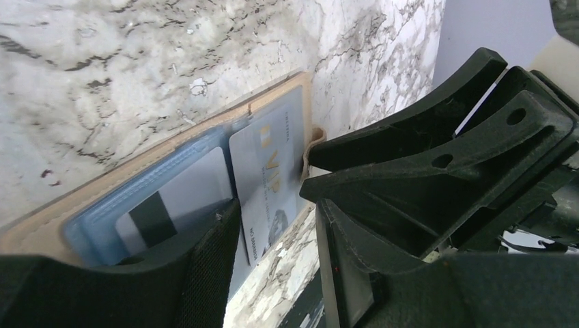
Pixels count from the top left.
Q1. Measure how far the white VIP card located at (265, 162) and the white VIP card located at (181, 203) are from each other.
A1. ~5.7 centimeters.

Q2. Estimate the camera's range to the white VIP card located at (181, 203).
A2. ~12.4 centimeters.

